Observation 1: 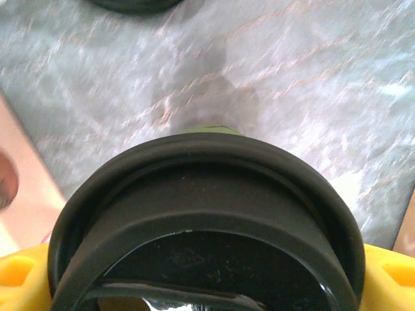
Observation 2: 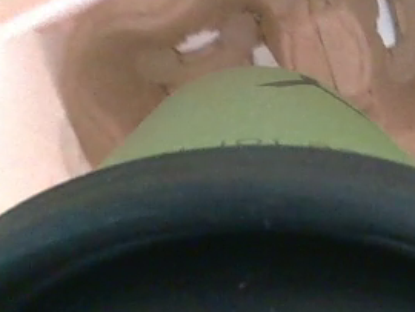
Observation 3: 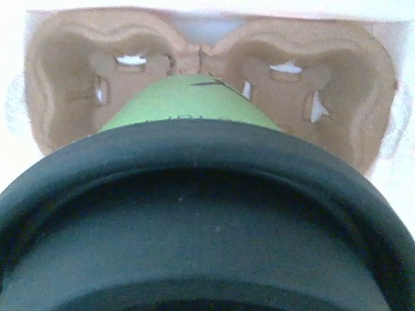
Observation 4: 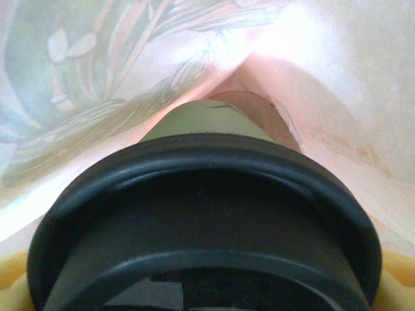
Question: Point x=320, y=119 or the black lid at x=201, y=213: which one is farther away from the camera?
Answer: It would be point x=320, y=119.

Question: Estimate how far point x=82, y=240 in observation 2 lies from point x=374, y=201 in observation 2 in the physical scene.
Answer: Approximately 0.026 metres.

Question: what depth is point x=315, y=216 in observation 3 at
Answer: The depth is 0.065 metres.

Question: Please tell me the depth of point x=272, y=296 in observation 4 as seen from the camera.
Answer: The camera is 0.053 metres from point x=272, y=296 in observation 4.

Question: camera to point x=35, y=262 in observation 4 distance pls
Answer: It's roughly 0.062 metres from the lens.

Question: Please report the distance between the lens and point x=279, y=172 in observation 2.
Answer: It's roughly 0.052 metres from the lens.

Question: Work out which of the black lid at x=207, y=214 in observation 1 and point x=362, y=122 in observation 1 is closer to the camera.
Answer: The nearer one is the black lid at x=207, y=214 in observation 1.

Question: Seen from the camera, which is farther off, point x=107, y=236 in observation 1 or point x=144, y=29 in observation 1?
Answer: Point x=144, y=29 in observation 1, I'd say.

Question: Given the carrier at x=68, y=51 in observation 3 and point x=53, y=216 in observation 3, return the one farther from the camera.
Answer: I'd go with the carrier at x=68, y=51 in observation 3.

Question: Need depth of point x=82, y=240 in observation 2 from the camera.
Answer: It's about 0.054 metres away.

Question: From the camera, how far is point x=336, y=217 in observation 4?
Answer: About 0.064 metres from the camera.

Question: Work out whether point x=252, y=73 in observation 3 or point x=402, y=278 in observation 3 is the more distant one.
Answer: The farther one is point x=252, y=73 in observation 3.

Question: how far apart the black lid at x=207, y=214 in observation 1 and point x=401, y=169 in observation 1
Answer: About 0.210 metres.

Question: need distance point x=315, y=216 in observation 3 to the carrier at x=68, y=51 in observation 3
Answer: Best guess: 0.223 metres.

